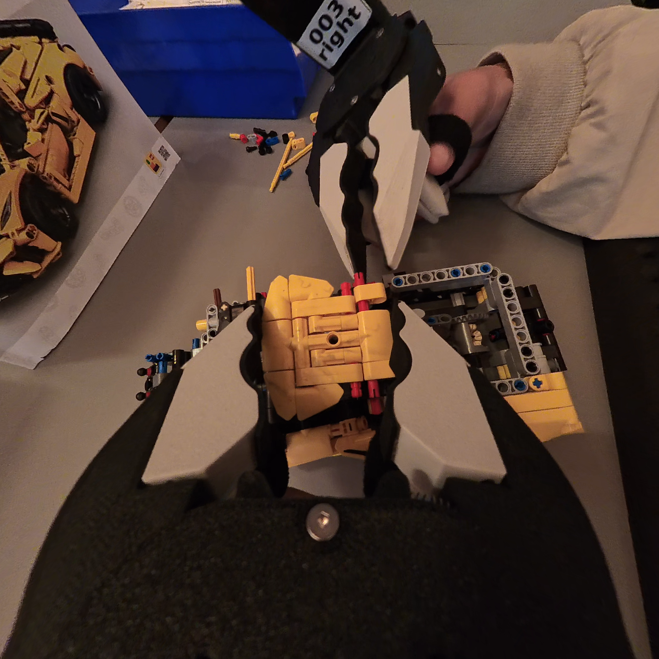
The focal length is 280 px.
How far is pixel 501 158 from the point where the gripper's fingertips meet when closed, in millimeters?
185

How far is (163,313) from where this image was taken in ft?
0.79

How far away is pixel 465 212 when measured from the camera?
0.26 metres

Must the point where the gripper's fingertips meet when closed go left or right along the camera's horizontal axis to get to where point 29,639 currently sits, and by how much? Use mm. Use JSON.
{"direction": "left", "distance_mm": 44}

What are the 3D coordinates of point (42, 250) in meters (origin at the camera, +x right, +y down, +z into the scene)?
(-0.228, -0.062, 0.219)

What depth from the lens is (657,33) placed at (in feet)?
0.52

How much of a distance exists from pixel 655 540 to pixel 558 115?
0.26 m

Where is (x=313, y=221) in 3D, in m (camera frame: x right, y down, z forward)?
(-0.016, -0.106, 0.270)

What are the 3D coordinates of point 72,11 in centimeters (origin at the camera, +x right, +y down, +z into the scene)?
(-20.9, -25.8, 22.5)

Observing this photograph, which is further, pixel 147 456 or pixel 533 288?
pixel 533 288

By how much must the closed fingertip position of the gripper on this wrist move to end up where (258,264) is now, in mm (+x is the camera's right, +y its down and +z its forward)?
(-65, -46, 102)

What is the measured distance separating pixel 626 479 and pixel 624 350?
0.08 m

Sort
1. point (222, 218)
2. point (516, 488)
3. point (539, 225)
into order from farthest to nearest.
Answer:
point (222, 218) > point (539, 225) > point (516, 488)

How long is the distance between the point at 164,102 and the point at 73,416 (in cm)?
39.1

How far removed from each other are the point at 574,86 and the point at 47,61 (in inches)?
15.06

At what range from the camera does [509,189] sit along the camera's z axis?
236 mm

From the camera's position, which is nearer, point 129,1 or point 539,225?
point 539,225

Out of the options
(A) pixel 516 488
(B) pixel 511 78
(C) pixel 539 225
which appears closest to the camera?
(A) pixel 516 488

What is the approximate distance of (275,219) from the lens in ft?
0.91

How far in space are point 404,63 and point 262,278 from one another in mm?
172

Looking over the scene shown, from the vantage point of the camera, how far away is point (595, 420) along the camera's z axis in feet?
0.57

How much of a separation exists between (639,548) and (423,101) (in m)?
0.25

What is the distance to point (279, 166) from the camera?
0.30 meters

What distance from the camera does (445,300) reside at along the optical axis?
0.17m

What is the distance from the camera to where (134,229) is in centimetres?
28.9

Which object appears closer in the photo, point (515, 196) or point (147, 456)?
point (147, 456)

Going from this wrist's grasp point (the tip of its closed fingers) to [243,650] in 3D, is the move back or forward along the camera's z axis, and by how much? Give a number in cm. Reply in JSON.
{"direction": "back", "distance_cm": 11.6}
